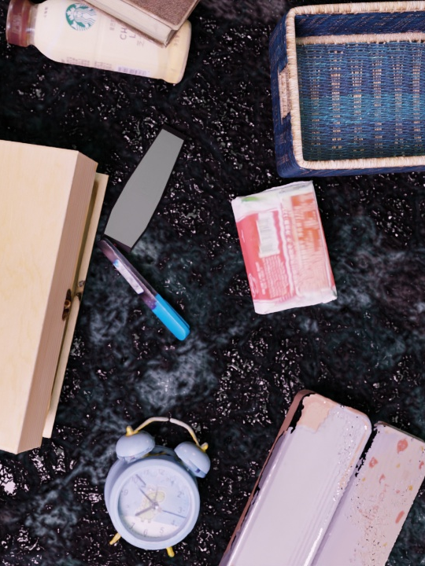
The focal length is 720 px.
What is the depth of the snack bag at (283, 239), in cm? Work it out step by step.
Opposite edges: (271, 188), (297, 307)
Real size ≈ 11.5 cm
Size in the image = √((297 − 271)² + (307 − 188)²) = 122 px
Depth = focal length × real size ÷ size in the image = 720 × 11.5 ÷ 122 = 67.9 cm
